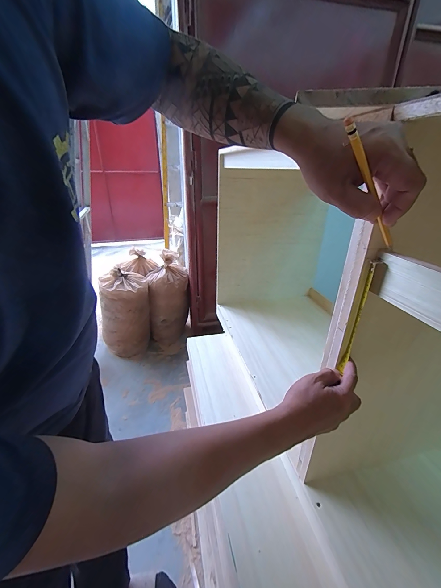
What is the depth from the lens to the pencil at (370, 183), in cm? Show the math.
Edge pixels: (347, 117), (391, 249)
Real span across the view ≈ 14.5 cm
Apparent span = √((391 - 347)² + (249 - 117)²) = 139 px
Focal length ≈ 260 px
Depth = focal length · real span / apparent span = 260 · 14.5 / 139 = 27.1 cm
